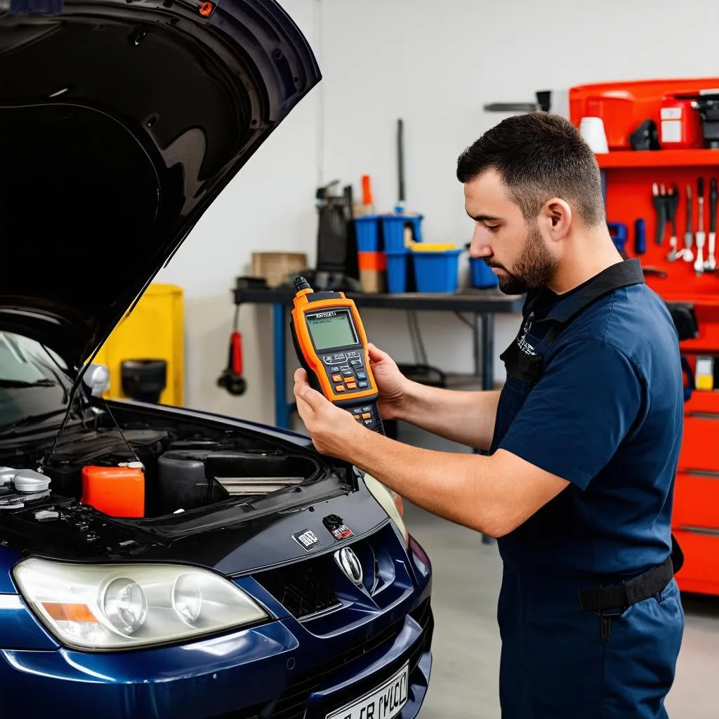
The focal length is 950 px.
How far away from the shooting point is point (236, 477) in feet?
7.70

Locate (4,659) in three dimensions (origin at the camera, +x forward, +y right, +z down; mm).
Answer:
(1503, -564, 477)

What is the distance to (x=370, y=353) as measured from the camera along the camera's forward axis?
76.4 inches

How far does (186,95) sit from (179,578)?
911 mm

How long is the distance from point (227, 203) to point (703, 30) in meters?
2.69

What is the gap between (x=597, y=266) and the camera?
149 centimetres

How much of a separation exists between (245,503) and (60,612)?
19.2 inches

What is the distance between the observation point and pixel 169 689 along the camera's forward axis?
151cm

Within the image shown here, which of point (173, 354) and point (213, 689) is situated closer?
point (213, 689)

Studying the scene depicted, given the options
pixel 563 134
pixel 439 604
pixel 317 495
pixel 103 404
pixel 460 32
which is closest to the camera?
pixel 563 134

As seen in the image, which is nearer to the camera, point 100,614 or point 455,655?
point 100,614

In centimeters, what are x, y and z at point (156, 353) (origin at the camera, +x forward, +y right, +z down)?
(518, -111, -3)

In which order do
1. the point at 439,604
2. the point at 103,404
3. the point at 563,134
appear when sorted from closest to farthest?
the point at 563,134 → the point at 103,404 → the point at 439,604

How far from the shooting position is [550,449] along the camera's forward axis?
1341mm

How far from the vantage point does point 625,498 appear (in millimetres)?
1439

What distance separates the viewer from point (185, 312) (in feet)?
18.5

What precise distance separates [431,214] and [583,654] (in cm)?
381

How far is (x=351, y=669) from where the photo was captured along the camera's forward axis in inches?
70.3

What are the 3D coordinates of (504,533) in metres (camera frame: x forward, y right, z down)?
(1.39, 0.21, 0.26)

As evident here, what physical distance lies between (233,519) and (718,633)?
6.77ft

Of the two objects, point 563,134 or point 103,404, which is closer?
point 563,134

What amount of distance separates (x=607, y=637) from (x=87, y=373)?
1675 millimetres

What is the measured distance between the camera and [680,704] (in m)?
2.68
